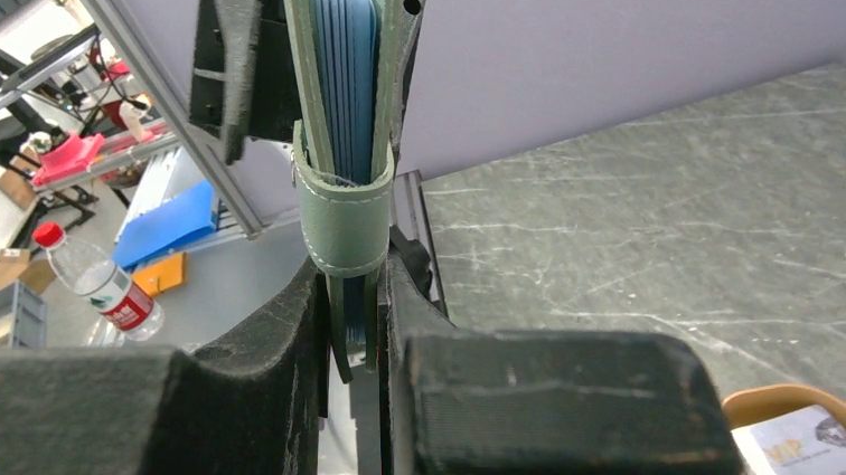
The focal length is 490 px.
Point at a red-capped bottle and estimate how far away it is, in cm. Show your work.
Pixel: (86, 268)
Opposite edges: (41, 226), (153, 333)
Size in the image = √((153 - 41)² + (333 - 226)²) = 155 px
Real size ≈ 22.6 cm
Depth = focal length · real size / size in the image = 490 · 22.6 / 155 = 71.4 cm
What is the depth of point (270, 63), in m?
0.197
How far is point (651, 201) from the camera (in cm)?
63.9
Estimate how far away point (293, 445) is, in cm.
6.8
